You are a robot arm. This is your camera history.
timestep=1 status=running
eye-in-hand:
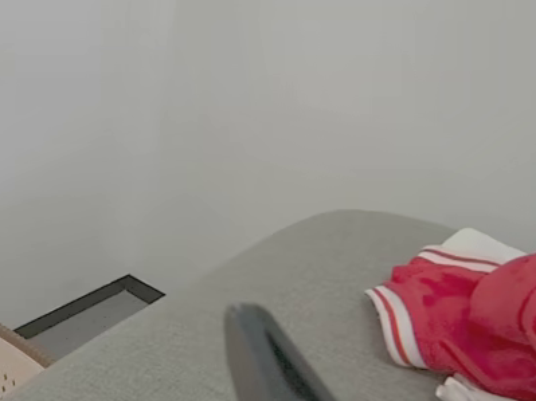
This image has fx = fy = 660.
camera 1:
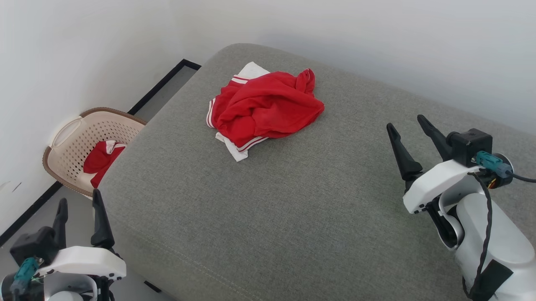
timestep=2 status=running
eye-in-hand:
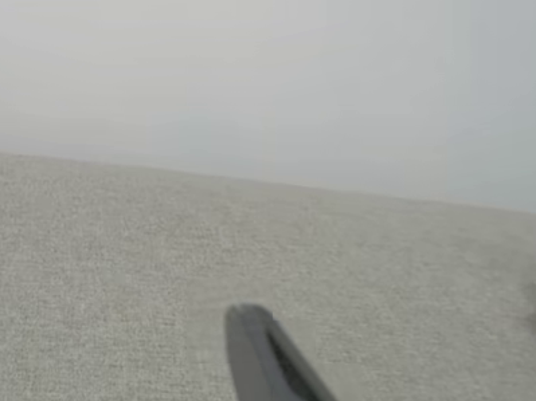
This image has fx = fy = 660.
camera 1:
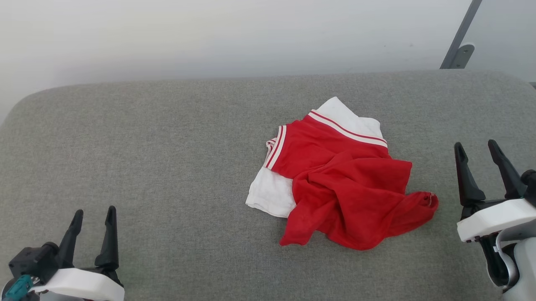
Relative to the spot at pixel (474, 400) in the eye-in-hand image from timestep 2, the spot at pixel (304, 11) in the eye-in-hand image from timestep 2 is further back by 0.283m.
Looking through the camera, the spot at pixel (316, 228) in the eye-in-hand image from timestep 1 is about 0.591m away.
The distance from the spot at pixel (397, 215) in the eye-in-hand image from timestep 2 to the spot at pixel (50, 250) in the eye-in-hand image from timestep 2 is 0.231m.
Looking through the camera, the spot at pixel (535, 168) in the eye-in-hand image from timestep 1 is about 0.732m away.
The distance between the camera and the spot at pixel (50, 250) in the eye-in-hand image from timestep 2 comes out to 0.330m.
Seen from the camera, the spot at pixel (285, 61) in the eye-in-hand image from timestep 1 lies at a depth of 0.837m.
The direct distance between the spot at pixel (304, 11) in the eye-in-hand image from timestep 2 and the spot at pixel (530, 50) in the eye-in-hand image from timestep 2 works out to 0.215m.
